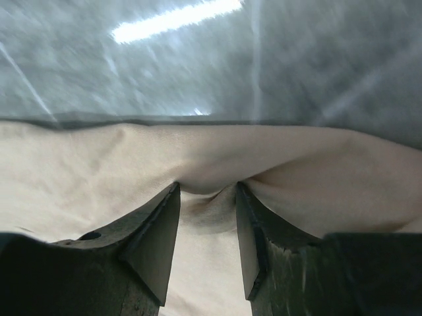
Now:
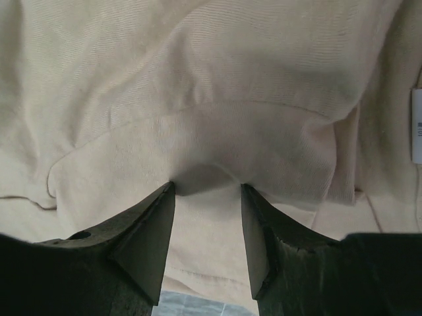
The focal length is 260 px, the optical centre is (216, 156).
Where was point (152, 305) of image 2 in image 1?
on the gripper
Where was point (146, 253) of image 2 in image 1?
on the gripper
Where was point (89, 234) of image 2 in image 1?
on the gripper
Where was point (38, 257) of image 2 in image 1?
on the gripper
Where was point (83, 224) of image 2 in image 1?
hidden
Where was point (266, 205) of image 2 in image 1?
on the gripper
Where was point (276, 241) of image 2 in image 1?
on the gripper
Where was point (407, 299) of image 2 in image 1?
on the gripper
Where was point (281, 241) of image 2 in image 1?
on the gripper
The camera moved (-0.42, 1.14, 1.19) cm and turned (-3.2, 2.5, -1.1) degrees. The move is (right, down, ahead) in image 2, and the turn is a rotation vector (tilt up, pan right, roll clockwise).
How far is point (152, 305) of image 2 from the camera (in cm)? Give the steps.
Match in image 1: it moves with the camera, so can't triangulate
Depth by eye ≈ 10.2 cm
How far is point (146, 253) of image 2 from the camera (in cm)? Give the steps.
Match in image 1: it moves with the camera, so can't triangulate
Depth by eye ≈ 9.2 cm
